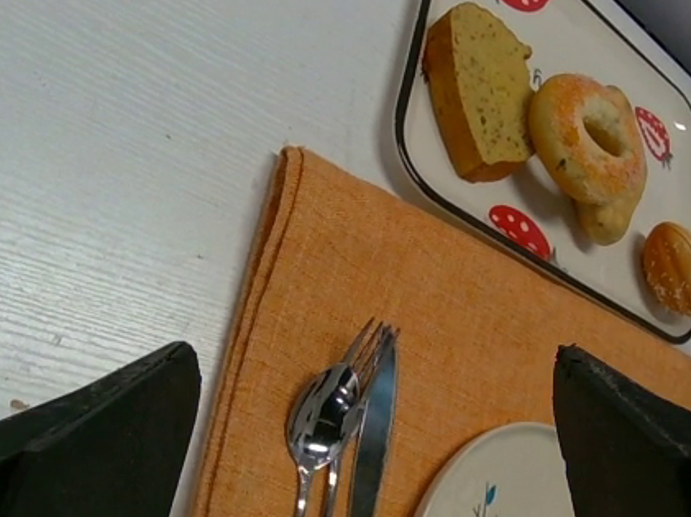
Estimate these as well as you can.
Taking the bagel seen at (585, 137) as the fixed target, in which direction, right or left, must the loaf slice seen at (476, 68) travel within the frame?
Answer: right
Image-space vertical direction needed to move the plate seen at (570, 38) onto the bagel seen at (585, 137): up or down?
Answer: down
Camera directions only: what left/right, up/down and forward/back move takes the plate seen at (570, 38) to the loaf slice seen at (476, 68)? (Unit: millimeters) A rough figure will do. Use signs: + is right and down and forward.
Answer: -97, +69, -126
